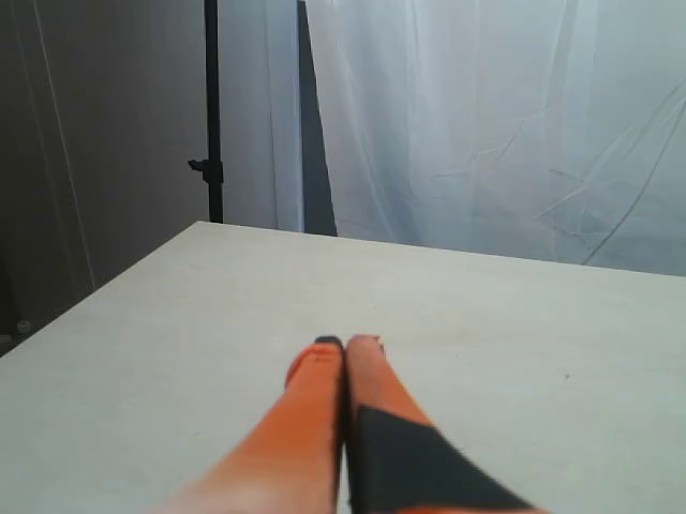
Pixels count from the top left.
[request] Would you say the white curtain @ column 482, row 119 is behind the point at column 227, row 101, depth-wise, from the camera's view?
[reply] no
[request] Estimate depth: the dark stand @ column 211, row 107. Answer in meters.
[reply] 0.799 m
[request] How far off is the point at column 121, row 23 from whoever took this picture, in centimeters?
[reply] 103.0 cm
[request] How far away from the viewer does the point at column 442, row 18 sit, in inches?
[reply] 29.1 in
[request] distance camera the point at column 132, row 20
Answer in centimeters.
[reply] 102.1 cm
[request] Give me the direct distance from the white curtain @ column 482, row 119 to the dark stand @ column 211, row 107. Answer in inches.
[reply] 16.0 in
